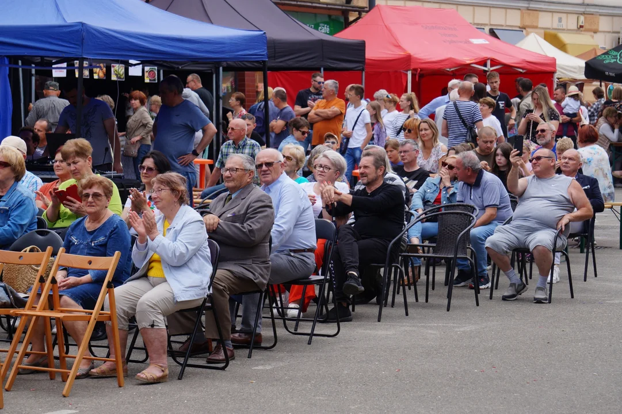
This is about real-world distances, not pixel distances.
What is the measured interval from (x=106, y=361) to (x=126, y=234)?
0.97 m

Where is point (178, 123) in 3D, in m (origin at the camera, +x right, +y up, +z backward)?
(-1.60, 1.01, -16.61)

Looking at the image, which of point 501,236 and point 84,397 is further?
point 501,236

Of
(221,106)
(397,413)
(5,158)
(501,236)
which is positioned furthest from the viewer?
(221,106)

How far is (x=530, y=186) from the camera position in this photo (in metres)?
13.3

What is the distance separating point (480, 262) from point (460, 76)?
19153mm

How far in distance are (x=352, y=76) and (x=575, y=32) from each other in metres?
20.0

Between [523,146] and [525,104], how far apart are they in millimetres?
7605

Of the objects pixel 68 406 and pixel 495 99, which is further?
pixel 495 99

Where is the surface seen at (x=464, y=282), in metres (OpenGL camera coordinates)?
(1.59, -0.78, -14.25)

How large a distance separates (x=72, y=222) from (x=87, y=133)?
5.30 m

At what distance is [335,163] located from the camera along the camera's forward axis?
40.6 ft

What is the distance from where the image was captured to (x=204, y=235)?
347 inches

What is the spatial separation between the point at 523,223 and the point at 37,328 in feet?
17.8

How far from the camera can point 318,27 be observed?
131 ft

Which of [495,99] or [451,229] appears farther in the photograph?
[495,99]

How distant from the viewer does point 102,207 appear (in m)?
9.36

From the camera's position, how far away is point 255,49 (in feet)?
54.4

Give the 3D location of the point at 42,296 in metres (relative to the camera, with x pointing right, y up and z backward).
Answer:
(-1.63, -0.55, -8.33)

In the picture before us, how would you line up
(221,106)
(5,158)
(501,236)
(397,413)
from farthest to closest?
(221,106) → (501,236) → (5,158) → (397,413)

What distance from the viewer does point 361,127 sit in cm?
2188

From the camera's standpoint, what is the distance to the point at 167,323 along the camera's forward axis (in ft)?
29.5

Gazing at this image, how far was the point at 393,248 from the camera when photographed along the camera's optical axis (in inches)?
474
